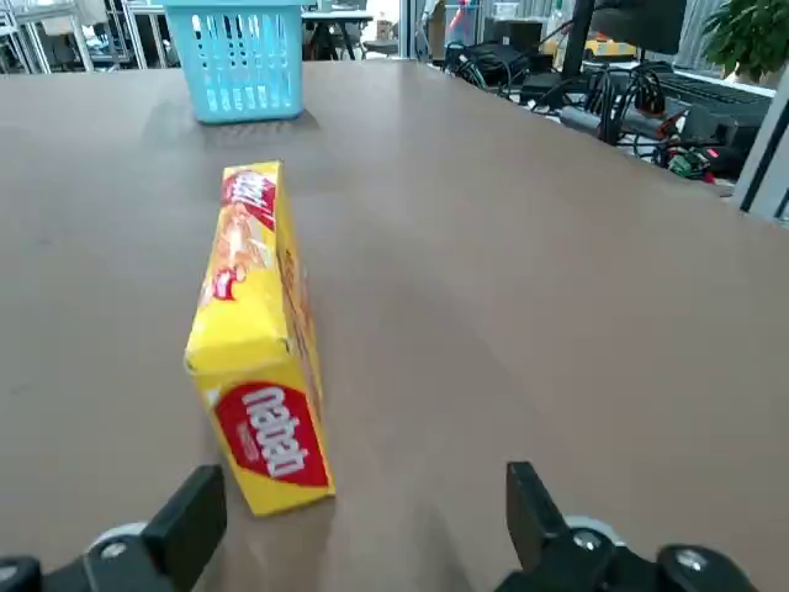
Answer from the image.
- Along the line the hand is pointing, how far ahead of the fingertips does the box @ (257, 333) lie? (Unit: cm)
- 1.0 centimeters
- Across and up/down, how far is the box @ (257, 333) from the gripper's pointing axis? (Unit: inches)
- 1.5 inches left, 1.6 inches up
